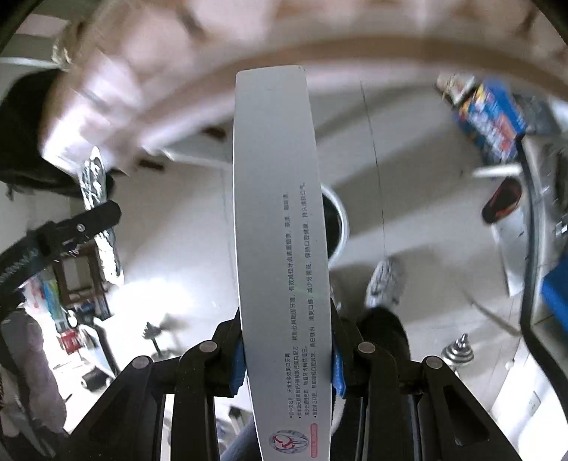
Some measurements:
Operator: Need depth of the spot at (157, 239) from the camera. (in millimeters)
Robot: 1054 mm.
Operator: Check if the spot at (261, 428) is closer to camera than the spot at (365, 382). Yes or no?
Robot: No.
Operator: Tell me whether the spot at (260, 194) is closer to the camera than the spot at (176, 162). Yes or no?
Robot: Yes.
Operator: If you measured from the camera, how much farther would the spot at (113, 324) be than the spot at (280, 274) in millimeters?
Robot: 1261 mm.
Operator: The spot at (365, 382) and the spot at (157, 239): distance in millimeters?
Robot: 1203 mm.
